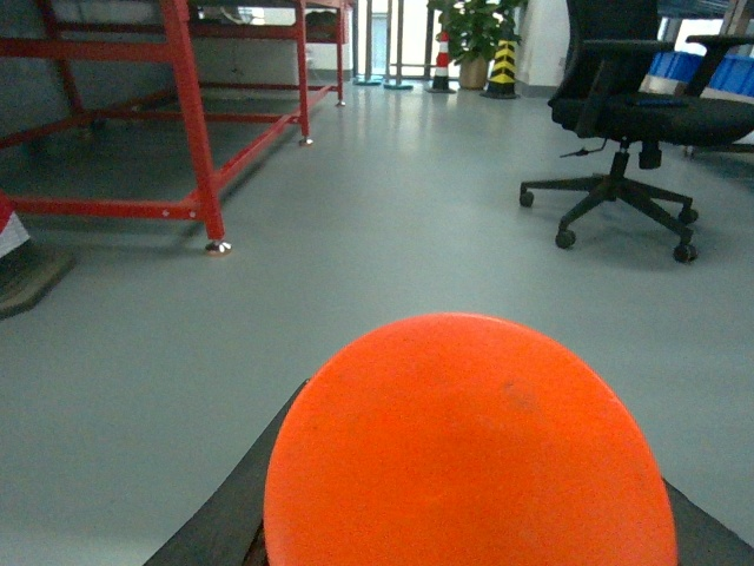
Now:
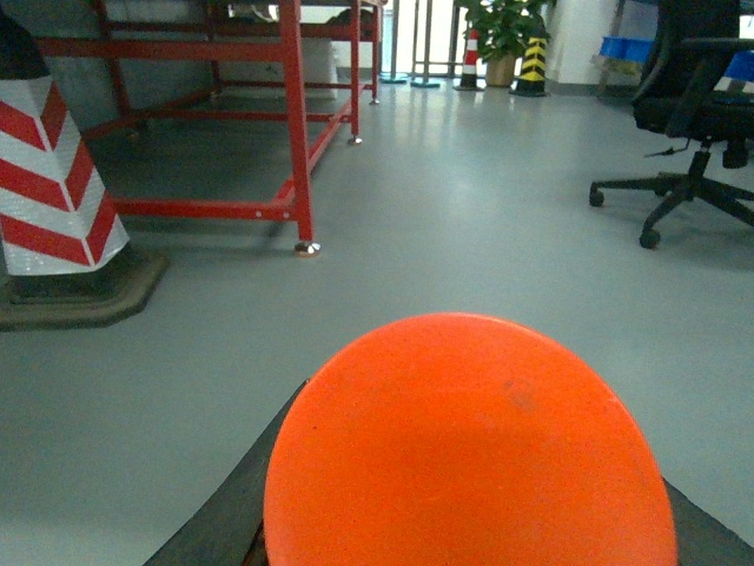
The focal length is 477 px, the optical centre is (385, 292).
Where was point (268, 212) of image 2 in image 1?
[175, 212]
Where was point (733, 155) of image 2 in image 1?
[648, 155]
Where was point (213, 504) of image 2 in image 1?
on the gripper
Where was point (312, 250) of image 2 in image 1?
[223, 249]
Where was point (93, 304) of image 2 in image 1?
out of view
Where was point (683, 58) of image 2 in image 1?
[597, 59]
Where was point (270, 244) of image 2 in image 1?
[185, 244]
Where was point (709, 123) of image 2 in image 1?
[616, 123]
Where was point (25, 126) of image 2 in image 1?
out of view
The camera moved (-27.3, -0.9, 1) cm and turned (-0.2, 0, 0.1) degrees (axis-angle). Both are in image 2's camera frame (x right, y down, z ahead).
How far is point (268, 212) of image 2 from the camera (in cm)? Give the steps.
Match in image 1: (175, 212)
Lens distortion: small
Without the rotation = (175, 212) rotated by (0.2, 0, -0.1) degrees = (175, 211)
Parallax in x = 175 - 268 = -93 px
Pixels from centre = 175 - 385 = -210 px
Depth = (focal length × move right - pixels from centre × move ahead) / parallax = (477 × (-27.3) - (-210) × 1) / (-93) = (-13022.1 - (-210)) / (-93) = -12812.1 / (-93) = 137.8 cm
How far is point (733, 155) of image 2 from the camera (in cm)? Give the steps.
Match in image 1: (648, 155)
Lens distortion: small
Without the rotation = (648, 155) rotated by (0.2, 0, -0.1) degrees = (648, 153)
Parallax in x = 648 - 733 = -85 px
Pixels from centre = 648 - 385 = 263 px
Depth = (focal length × move right - pixels from centre × move ahead) / parallax = (477 × (-27.3) - 263 × 1) / (-85) = (-13022.1 - 263) / (-85) = -13285.1 / (-85) = 156.3 cm
